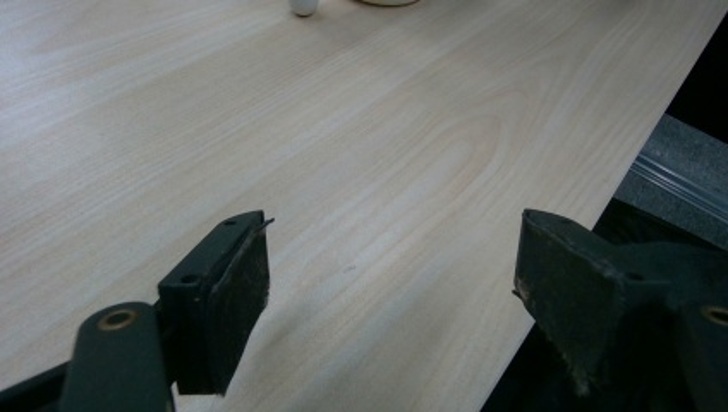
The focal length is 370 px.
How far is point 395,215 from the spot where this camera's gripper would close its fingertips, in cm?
3.3

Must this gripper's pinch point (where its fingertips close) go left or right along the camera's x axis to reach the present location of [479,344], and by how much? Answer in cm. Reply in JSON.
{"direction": "right", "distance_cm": 2.8}

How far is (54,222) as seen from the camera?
0.130 meters

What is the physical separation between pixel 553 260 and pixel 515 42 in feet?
0.617

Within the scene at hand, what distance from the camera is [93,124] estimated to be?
0.156 meters

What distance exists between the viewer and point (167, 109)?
165 millimetres

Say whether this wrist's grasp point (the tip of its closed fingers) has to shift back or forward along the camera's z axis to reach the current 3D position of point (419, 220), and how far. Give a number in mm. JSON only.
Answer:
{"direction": "forward", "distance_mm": 32}

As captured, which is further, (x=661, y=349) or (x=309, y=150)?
(x=309, y=150)

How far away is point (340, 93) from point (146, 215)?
101 mm

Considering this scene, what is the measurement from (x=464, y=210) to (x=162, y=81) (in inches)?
5.92

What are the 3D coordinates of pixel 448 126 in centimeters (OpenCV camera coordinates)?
(4.0, -3.8, 17.7)

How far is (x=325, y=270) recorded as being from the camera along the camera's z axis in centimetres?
13.0

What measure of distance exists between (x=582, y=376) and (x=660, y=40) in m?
0.269

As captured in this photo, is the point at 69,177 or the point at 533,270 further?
the point at 69,177

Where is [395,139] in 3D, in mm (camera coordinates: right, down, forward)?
(14, -30, 168)

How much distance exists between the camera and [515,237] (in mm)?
146

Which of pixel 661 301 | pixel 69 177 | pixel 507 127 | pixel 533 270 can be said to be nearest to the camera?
pixel 661 301

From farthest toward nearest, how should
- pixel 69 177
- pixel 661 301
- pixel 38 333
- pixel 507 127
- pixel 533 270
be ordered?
1. pixel 507 127
2. pixel 69 177
3. pixel 38 333
4. pixel 533 270
5. pixel 661 301

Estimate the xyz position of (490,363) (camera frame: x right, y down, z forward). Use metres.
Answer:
(0.040, 0.050, 0.118)

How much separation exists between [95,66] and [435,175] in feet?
0.551

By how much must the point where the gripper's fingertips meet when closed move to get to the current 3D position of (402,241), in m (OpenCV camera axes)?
(0.005, 0.006, 0.026)

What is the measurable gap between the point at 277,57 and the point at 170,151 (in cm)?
7.6

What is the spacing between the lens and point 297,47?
0.199 m

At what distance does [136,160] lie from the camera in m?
0.148

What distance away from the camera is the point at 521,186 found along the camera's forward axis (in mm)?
161

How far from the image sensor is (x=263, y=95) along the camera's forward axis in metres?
0.176

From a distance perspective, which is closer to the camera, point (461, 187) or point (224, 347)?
point (224, 347)
